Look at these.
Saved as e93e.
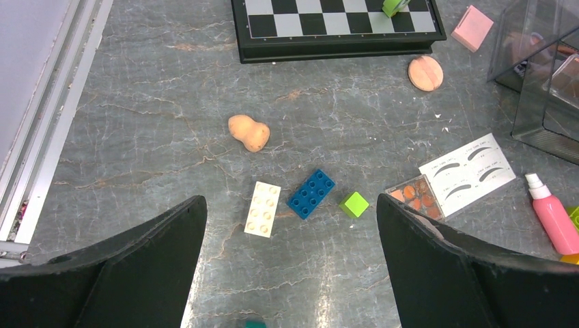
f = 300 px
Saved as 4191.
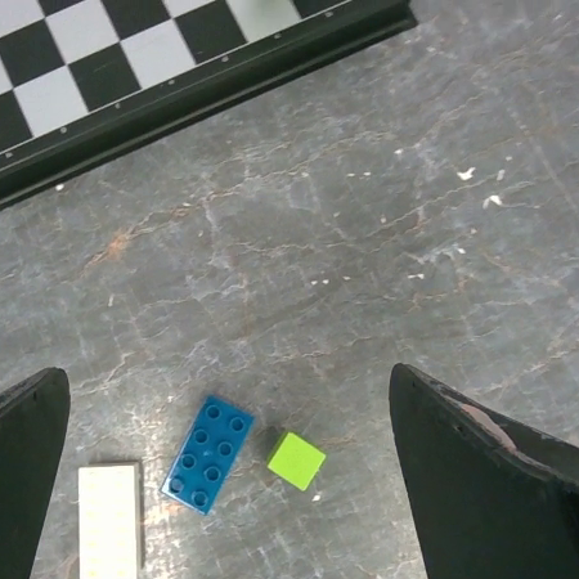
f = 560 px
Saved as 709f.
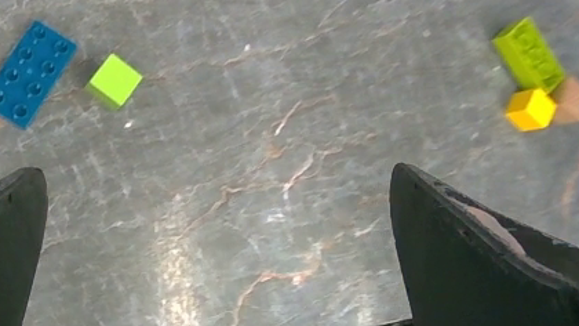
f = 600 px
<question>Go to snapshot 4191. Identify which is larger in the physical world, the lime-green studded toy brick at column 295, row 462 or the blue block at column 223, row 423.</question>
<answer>The blue block</answer>
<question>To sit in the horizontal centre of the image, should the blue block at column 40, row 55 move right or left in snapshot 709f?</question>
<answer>Right</answer>
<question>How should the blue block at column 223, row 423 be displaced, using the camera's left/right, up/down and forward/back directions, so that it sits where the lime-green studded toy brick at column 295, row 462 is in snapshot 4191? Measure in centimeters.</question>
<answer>Right: 4.1 centimetres, down: 1.8 centimetres, back: 1.8 centimetres</answer>
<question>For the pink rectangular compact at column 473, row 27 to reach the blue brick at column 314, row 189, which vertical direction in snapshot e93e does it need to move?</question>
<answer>Down</answer>
